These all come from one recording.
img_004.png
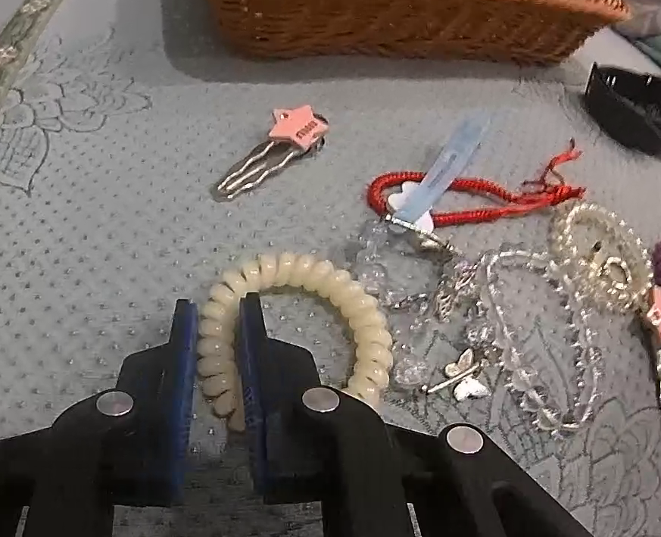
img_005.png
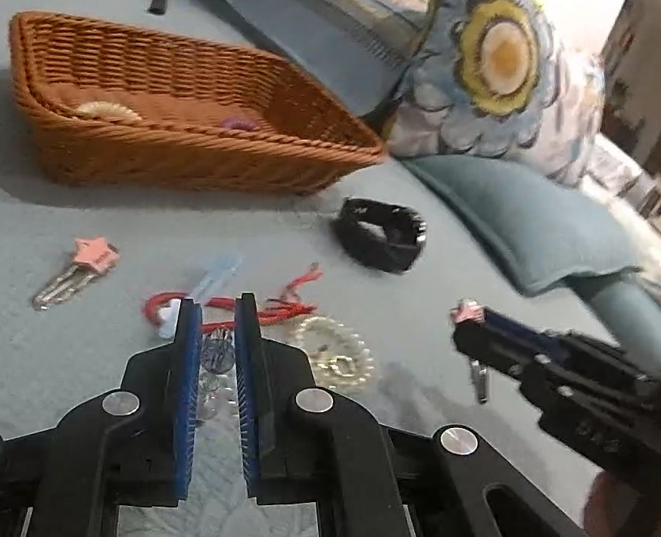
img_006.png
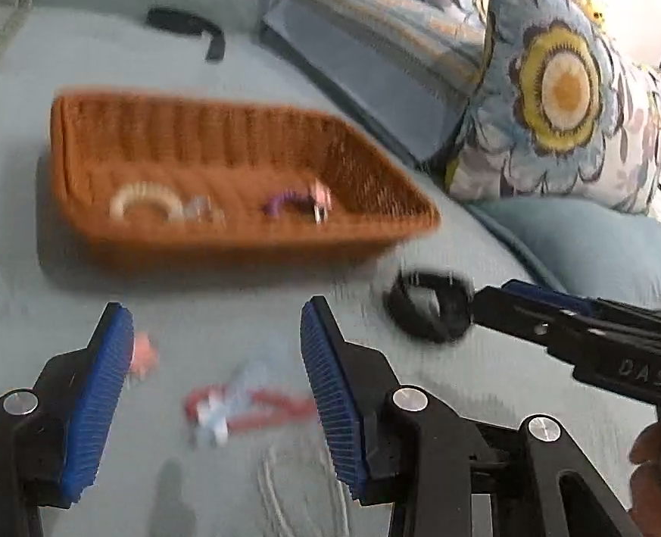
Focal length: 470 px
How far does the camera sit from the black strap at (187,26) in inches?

35.7

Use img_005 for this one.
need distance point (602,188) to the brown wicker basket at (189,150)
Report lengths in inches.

92.1

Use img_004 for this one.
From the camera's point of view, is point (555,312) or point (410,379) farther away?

point (555,312)

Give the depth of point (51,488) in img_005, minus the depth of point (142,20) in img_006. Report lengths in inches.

-34.2

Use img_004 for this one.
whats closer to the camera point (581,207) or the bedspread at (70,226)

bedspread at (70,226)

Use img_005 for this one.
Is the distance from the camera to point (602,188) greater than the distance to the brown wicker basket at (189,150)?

yes

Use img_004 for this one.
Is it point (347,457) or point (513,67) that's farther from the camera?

point (513,67)

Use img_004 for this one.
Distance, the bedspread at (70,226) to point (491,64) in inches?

9.9

